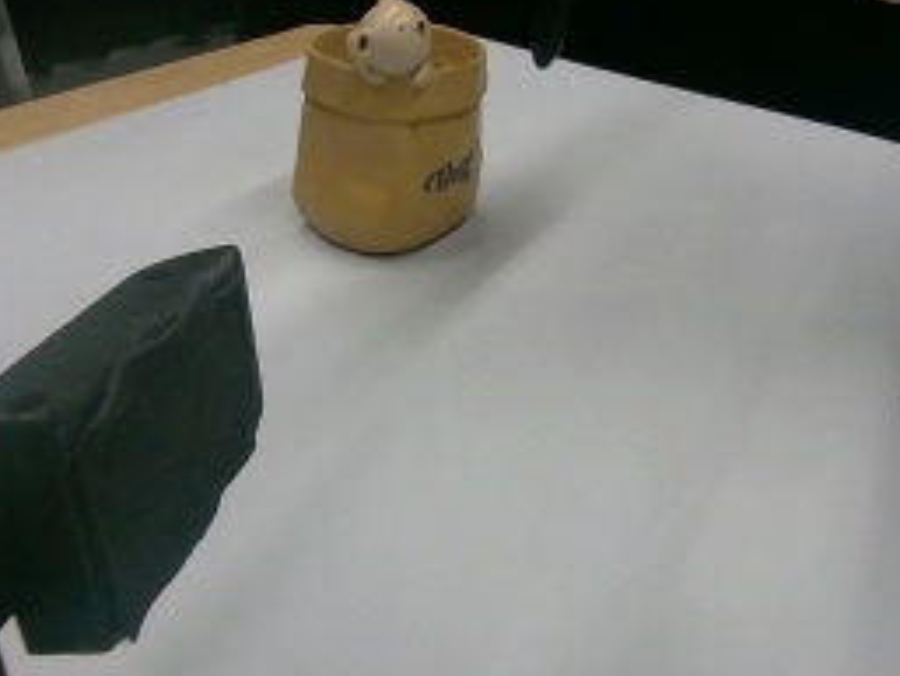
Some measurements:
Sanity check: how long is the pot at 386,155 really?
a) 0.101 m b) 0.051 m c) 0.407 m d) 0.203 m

a)

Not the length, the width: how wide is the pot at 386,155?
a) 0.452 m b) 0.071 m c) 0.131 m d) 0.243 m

b)

